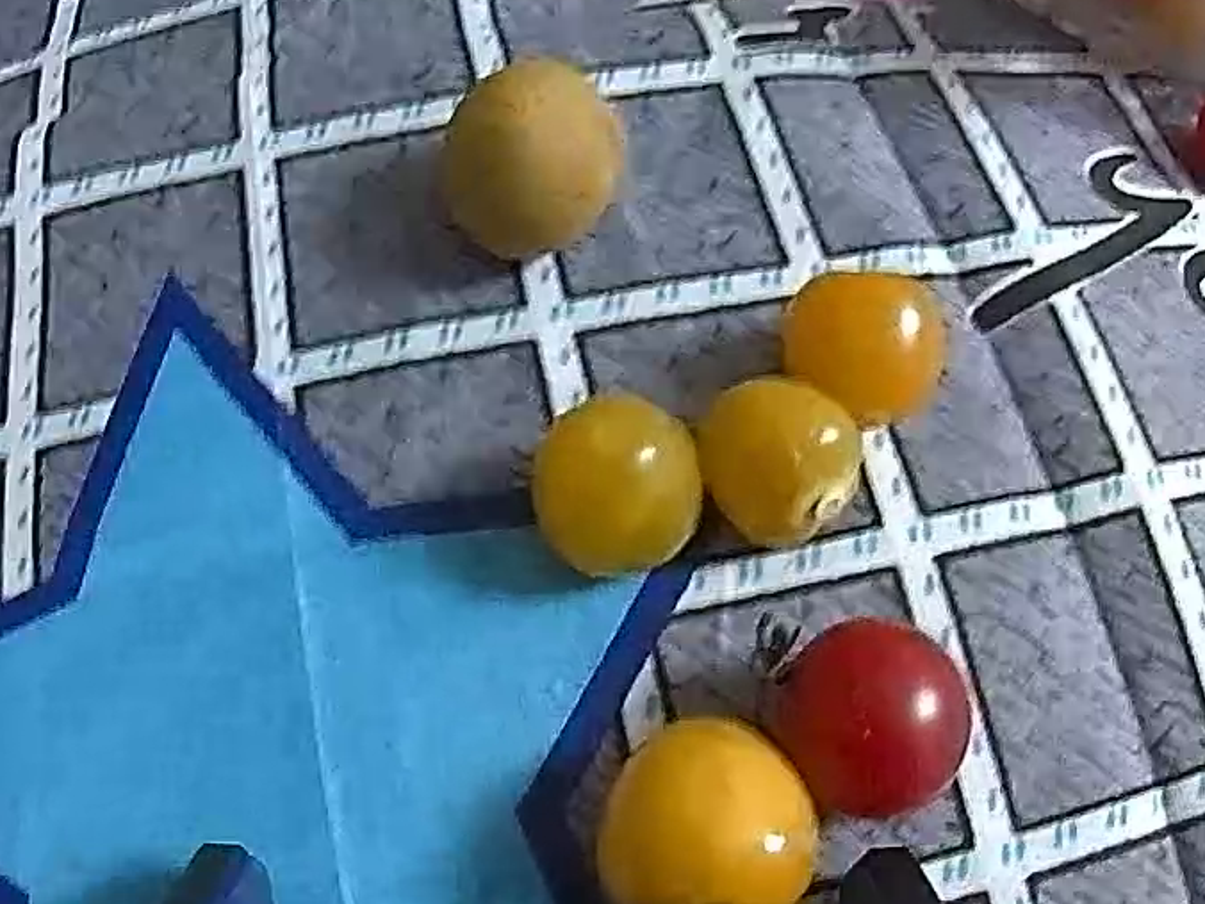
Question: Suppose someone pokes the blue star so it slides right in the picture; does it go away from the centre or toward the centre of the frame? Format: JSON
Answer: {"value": "toward the centre"}

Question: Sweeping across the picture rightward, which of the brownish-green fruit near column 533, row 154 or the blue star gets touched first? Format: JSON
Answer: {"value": "the blue star"}

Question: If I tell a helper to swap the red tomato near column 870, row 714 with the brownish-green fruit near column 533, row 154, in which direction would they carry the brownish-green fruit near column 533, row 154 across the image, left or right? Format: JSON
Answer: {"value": "right"}

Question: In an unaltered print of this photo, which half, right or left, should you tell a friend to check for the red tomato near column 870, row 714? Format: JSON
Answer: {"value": "right"}

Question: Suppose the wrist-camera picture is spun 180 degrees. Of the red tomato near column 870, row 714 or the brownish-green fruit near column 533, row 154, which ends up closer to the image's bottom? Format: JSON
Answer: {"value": "the brownish-green fruit"}

